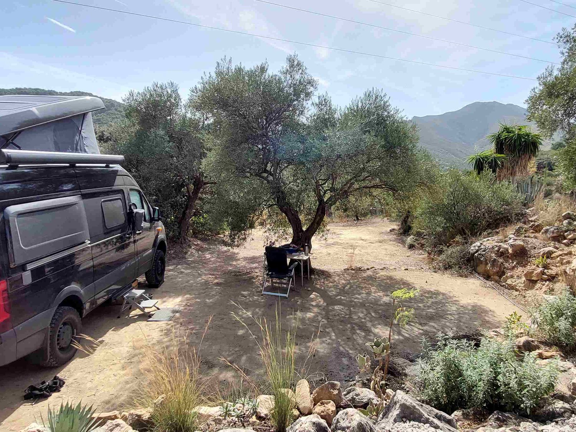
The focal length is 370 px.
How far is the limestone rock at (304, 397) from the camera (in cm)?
304.5
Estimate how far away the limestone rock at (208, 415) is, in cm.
277.1
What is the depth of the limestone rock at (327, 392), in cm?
316.6
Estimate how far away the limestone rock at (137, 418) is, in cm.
270.7
